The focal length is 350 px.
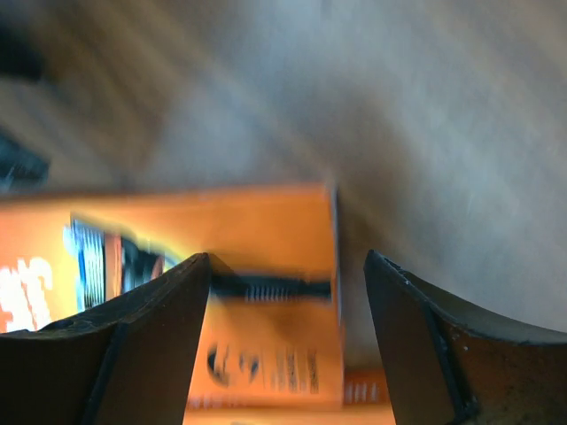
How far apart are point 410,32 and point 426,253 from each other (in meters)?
0.091

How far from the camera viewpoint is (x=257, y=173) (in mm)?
157

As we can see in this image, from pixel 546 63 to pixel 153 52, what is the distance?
0.156 meters

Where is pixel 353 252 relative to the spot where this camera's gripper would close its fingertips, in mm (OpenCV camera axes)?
(30, -2, 10)

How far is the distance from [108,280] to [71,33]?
4.44 inches

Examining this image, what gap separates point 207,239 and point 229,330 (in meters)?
0.043

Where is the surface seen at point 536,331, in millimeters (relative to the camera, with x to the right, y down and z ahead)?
(48, 22, 66)

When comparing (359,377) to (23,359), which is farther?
(359,377)

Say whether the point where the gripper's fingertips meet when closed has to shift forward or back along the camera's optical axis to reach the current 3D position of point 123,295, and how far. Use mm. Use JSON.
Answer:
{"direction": "back", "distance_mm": 53}

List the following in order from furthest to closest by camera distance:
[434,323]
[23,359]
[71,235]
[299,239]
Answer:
[71,235] → [299,239] → [434,323] → [23,359]

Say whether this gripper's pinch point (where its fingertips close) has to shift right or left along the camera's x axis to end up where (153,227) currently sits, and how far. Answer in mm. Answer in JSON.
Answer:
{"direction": "left", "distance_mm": 57}

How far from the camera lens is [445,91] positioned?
0.442ft

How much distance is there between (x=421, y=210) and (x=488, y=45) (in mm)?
67

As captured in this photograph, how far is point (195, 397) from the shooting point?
169 millimetres

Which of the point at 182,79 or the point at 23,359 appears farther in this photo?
the point at 182,79

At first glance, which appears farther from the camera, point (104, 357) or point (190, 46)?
point (190, 46)

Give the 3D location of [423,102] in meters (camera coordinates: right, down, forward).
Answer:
(0.052, -0.046, 0.137)

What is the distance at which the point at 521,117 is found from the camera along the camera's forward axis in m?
0.132

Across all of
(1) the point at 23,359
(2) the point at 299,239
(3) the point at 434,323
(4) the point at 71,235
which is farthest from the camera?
(4) the point at 71,235

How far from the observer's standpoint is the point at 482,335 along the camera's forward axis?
62 mm

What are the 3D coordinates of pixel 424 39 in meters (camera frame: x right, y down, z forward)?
(0.051, -0.068, 0.131)

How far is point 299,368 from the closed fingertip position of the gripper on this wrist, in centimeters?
5.0

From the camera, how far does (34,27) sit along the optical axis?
156 mm

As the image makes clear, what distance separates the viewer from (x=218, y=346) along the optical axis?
0.522 ft

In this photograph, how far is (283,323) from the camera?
0.490 feet

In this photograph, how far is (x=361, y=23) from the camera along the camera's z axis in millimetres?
133

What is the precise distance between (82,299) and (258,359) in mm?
90
